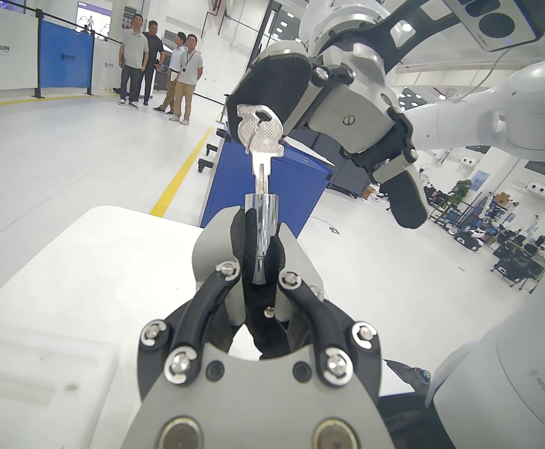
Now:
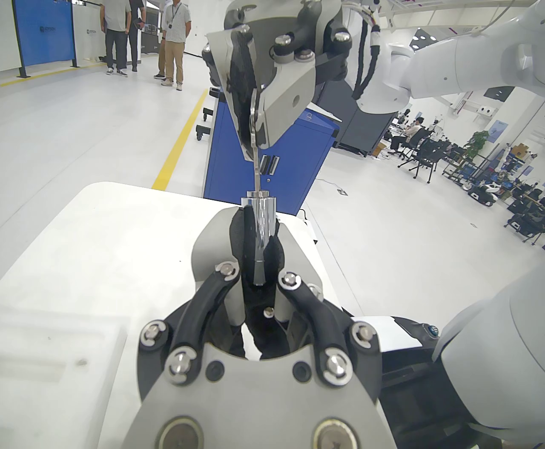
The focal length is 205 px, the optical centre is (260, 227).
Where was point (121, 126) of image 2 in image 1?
[127, 153]
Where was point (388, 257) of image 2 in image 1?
[379, 297]
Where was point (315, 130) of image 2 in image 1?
[311, 172]
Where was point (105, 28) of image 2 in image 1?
[122, 63]
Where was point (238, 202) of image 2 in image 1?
hidden
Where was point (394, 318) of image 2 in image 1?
[386, 361]
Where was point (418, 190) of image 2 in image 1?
[405, 232]
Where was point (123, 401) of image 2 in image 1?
[109, 433]
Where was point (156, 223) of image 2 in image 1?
[157, 249]
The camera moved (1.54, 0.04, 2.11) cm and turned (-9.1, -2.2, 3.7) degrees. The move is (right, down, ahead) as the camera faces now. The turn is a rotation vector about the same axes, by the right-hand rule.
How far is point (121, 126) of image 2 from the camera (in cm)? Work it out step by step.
In image 1: (127, 153)
Lens distortion: too large to triangulate
Estimated depth ≈ 206.7 cm
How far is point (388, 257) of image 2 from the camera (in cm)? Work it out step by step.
In image 1: (379, 297)
Lens distortion: small
With the camera's turn undone = (379, 297) rotated by (9.1, 2.2, -3.7) degrees = (388, 256)
Parallax in y = 256 - 257 = -1 px, too small to triangulate
Estimated depth ≈ 179.8 cm
